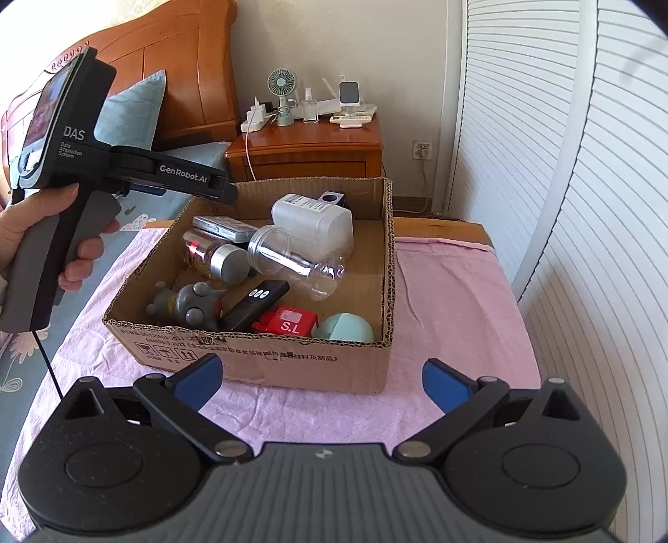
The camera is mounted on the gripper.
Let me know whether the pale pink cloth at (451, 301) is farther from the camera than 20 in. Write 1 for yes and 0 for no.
0
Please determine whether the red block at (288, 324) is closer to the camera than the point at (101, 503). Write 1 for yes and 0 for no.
0
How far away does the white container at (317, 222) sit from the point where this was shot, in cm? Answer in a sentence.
In camera coordinates, the white container at (317, 222) has a depth of 30.4 cm.
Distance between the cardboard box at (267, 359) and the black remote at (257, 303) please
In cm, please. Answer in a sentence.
The estimated distance from the black remote at (257, 303) to the cardboard box at (267, 359) is 6.8 cm.
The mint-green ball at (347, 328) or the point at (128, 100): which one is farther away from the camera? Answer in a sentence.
Of the mint-green ball at (347, 328) and the point at (128, 100), the more remote from the camera is the point at (128, 100).
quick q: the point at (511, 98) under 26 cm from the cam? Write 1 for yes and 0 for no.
0
